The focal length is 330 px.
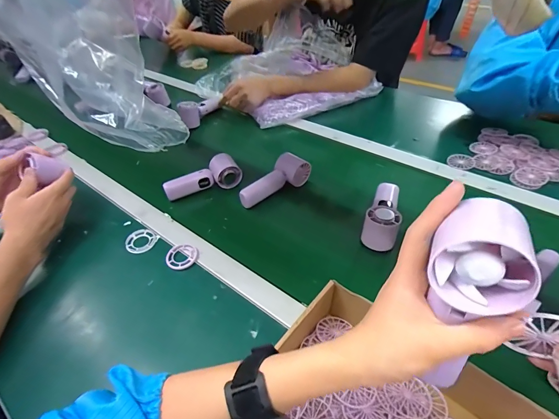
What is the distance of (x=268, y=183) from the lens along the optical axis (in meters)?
0.64

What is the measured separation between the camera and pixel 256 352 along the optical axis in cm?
28.9

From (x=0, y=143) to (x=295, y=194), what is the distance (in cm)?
70.0

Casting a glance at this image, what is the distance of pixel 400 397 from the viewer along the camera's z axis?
1.192 ft

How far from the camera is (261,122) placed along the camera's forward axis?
0.85 metres

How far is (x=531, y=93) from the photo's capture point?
2.157ft

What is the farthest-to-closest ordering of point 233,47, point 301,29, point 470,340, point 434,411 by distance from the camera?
1. point 233,47
2. point 301,29
3. point 434,411
4. point 470,340

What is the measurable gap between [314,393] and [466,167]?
0.61m

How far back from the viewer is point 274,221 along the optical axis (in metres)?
0.72

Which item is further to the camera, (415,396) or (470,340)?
(415,396)

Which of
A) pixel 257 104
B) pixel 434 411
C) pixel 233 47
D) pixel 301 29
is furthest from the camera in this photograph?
pixel 233 47

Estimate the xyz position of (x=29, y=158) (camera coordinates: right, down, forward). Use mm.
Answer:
(-413, -83, 521)

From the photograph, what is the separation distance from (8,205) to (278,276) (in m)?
0.52

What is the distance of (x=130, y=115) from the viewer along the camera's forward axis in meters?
0.30

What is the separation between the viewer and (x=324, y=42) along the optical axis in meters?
1.08

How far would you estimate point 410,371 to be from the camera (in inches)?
8.85

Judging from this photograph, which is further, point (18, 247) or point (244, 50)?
point (244, 50)

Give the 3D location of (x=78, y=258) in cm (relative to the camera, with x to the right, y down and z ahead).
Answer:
(-35.1, 8.5, 54.9)

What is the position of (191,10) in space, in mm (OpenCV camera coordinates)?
(-390, -875, 1450)

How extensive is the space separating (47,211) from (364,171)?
3.214 feet

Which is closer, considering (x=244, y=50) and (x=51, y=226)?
(x=51, y=226)

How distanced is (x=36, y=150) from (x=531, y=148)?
0.96 metres

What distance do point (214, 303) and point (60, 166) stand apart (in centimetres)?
38.3
